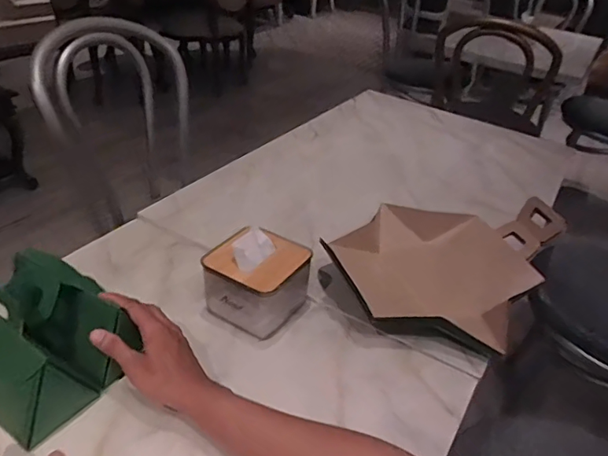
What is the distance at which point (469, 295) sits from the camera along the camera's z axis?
0.745 m

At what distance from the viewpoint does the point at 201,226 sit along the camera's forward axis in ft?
2.755

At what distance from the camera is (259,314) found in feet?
2.087

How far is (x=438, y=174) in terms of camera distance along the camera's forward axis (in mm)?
1058

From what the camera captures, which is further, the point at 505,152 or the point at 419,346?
the point at 505,152

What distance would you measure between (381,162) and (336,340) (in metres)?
0.537

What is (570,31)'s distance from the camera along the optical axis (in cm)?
240.5

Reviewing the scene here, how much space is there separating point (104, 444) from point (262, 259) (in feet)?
0.870

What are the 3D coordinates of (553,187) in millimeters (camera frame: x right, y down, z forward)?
(511, -83, 997)

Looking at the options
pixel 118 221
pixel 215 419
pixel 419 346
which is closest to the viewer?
pixel 215 419

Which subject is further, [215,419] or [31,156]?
[31,156]

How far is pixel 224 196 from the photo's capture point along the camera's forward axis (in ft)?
3.027

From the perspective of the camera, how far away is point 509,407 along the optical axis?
142.0 centimetres

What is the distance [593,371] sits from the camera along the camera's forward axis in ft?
3.475

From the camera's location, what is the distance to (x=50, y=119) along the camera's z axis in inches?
38.83

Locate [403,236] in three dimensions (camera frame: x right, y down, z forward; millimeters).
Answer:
(165, 14, 814)

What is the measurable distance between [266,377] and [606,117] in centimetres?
235.6

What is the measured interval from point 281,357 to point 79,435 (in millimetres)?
228

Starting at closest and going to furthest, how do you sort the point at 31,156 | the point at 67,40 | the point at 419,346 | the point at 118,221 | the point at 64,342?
the point at 64,342, the point at 419,346, the point at 67,40, the point at 118,221, the point at 31,156

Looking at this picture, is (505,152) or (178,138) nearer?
(505,152)

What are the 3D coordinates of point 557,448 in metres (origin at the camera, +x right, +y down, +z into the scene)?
(0.412, 0.359, 0.790)

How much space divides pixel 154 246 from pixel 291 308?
0.828 ft

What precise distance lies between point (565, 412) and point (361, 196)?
36.21 inches
